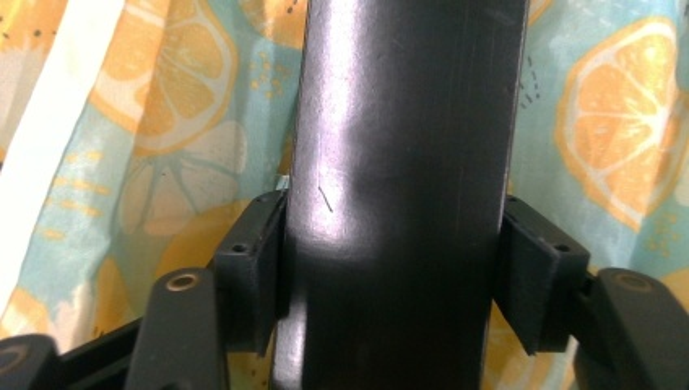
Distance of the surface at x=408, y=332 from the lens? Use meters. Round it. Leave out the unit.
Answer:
0.08
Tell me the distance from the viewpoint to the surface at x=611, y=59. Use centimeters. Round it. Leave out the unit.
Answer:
8
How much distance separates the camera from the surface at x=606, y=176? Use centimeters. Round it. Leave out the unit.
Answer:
8
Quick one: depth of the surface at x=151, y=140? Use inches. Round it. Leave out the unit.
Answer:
3
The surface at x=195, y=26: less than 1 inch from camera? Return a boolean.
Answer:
false
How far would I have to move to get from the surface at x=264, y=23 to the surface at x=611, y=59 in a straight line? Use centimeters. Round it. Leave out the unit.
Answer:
9
